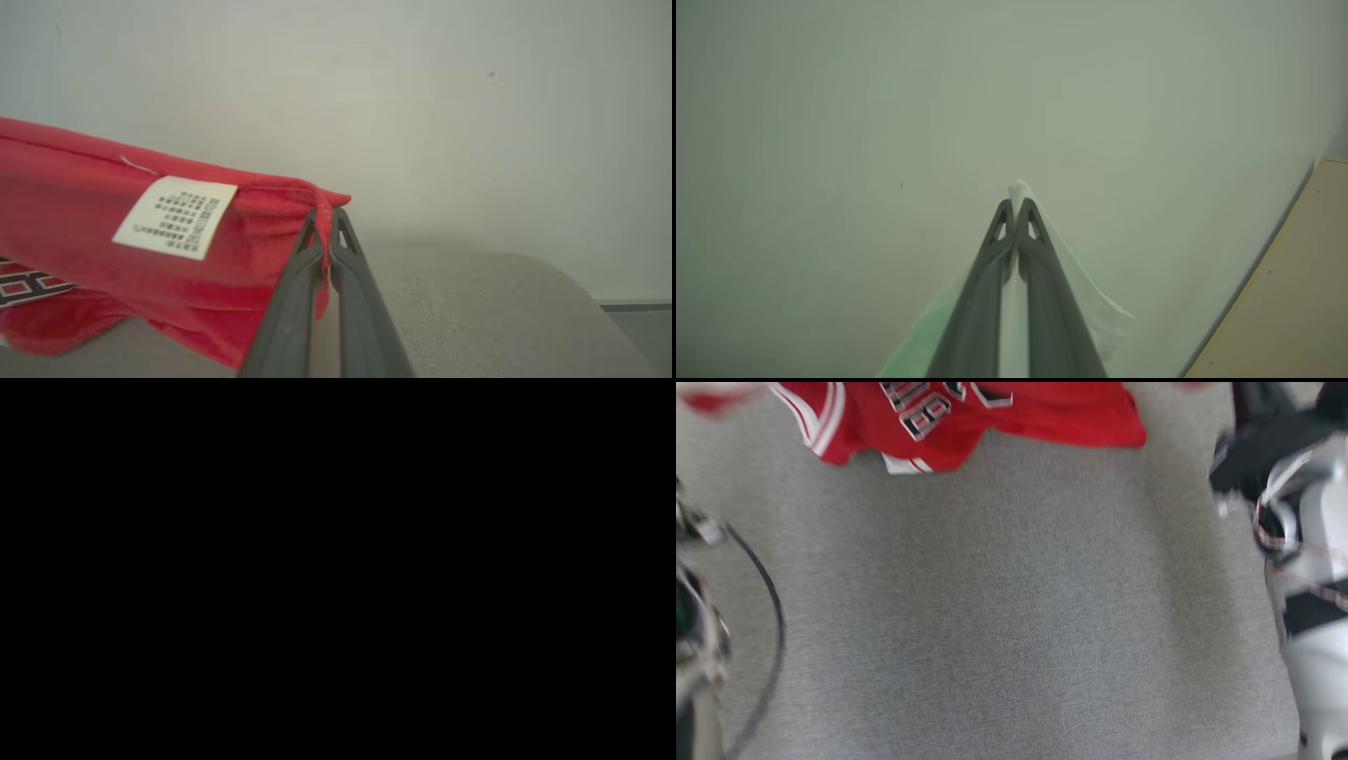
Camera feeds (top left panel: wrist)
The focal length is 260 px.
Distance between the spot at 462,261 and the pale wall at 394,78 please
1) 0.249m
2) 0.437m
1
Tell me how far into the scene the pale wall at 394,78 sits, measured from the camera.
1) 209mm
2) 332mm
2
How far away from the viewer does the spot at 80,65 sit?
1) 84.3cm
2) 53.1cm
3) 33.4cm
3
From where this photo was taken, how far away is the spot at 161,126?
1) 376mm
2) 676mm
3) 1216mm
1
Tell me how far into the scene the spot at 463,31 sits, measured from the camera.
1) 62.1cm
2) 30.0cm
2
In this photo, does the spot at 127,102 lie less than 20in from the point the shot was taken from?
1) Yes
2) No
1
